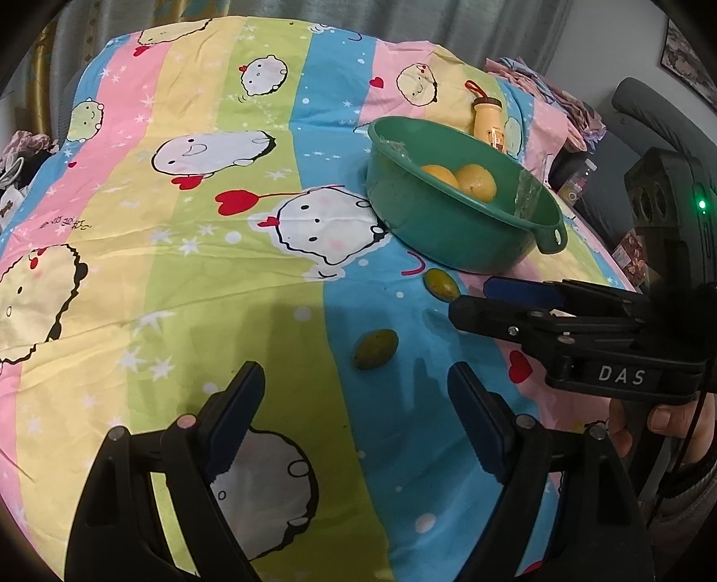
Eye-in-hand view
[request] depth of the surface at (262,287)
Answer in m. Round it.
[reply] 0.17 m
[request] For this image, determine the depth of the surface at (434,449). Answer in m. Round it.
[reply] 0.13 m
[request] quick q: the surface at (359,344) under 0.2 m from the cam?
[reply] yes
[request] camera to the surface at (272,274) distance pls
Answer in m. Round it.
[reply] 0.18 m
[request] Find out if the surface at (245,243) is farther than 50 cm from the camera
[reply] no
